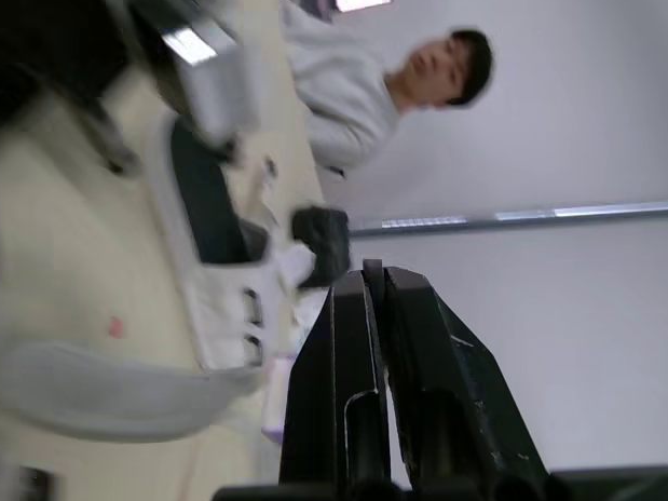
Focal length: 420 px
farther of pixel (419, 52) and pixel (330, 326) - Pixel (419, 52)
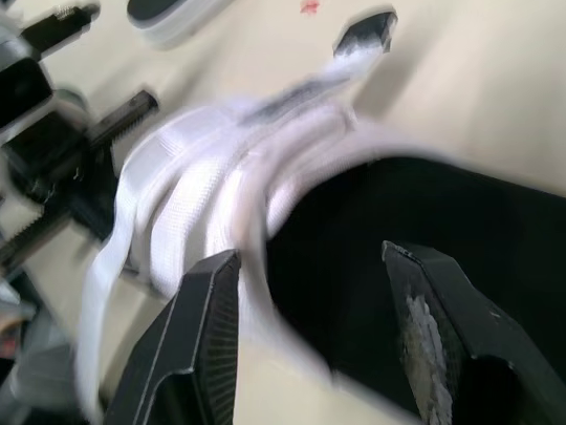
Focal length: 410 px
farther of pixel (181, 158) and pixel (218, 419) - Pixel (181, 158)
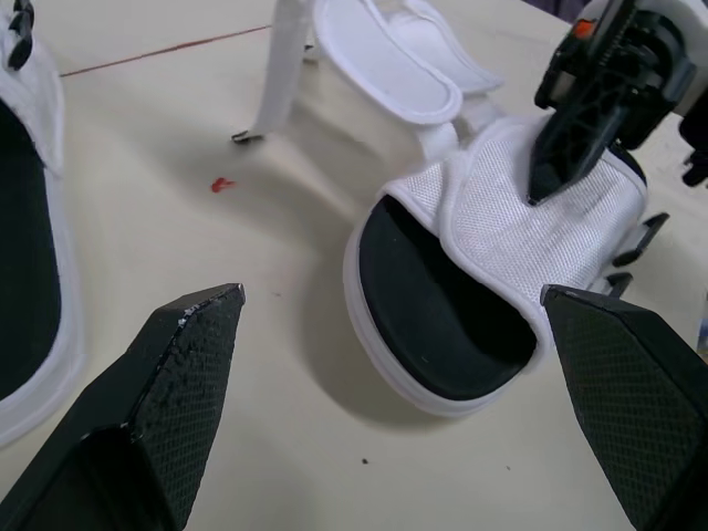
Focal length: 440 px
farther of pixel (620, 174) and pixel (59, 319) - Pixel (620, 174)
